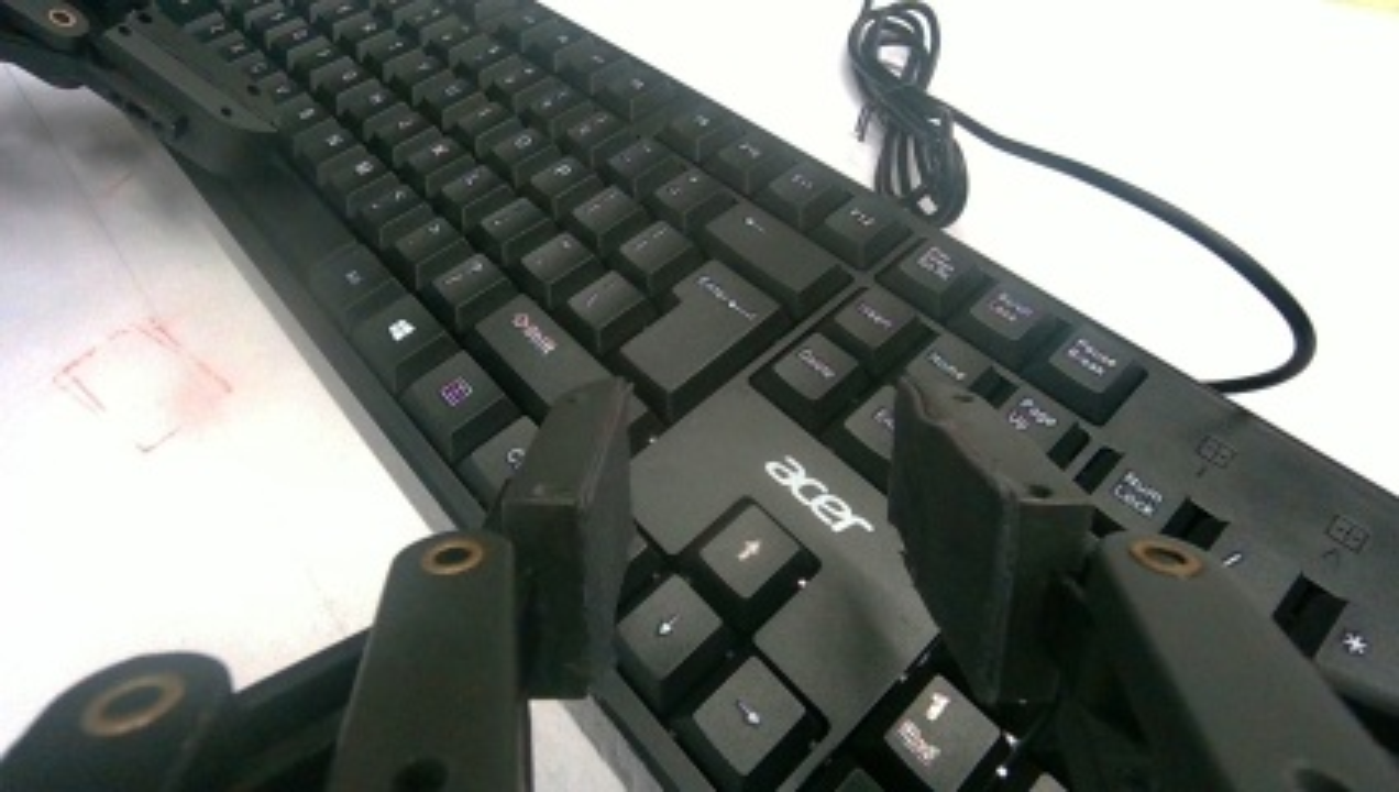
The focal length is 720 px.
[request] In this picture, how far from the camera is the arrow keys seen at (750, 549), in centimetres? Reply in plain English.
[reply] Relative to the camera, the arrow keys seen at (750, 549) sits at a depth of 12.7 centimetres.
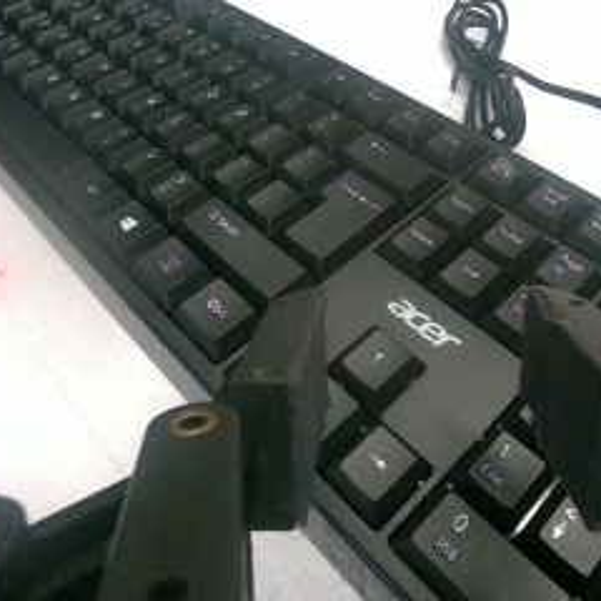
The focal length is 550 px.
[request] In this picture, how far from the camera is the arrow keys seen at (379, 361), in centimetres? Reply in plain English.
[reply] Relative to the camera, the arrow keys seen at (379, 361) sits at a depth of 14.0 centimetres.
